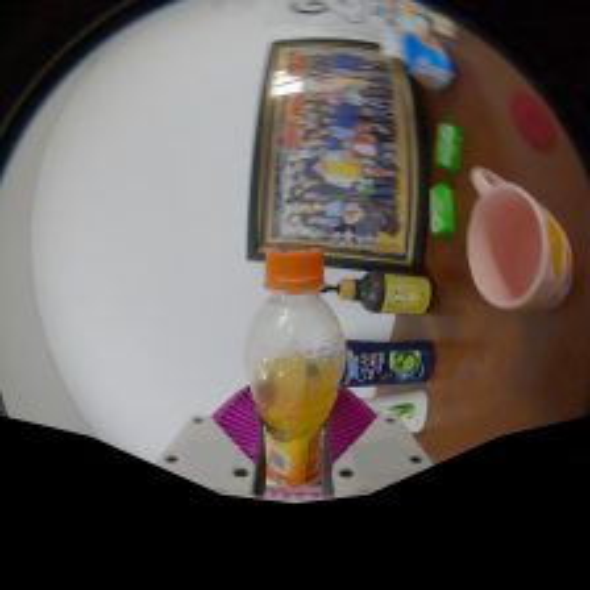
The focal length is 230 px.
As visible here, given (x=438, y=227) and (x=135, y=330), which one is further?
(x=135, y=330)

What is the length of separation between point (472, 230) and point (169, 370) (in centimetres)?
77.9

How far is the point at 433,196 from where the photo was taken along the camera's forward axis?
31.0cm

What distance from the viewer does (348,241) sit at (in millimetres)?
426

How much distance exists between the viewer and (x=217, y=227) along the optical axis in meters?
0.50

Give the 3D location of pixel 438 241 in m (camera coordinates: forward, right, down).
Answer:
(0.344, 0.252, -0.093)

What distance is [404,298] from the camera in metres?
0.35

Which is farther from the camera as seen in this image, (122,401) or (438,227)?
(122,401)

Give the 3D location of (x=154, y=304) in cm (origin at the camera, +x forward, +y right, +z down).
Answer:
(55.8, -40.0, 2.9)

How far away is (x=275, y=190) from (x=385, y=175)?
8.75 inches

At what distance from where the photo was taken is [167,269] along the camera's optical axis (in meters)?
0.53

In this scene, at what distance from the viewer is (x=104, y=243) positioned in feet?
1.70

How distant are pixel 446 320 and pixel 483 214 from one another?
0.734ft

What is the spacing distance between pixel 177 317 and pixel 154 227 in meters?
0.25

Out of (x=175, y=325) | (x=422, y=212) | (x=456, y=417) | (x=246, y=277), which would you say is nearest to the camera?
(x=456, y=417)

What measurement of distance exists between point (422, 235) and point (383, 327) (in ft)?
0.84

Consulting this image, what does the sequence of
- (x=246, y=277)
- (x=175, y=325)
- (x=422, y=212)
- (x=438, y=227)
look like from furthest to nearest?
1. (x=175, y=325)
2. (x=246, y=277)
3. (x=422, y=212)
4. (x=438, y=227)

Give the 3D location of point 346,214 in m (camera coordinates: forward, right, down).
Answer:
(0.414, 0.095, -0.151)

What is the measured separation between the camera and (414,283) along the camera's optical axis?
0.35 m

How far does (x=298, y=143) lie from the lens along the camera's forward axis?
392mm

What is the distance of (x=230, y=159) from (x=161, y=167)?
202 millimetres

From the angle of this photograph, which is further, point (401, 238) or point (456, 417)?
point (401, 238)

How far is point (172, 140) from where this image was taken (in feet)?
1.43
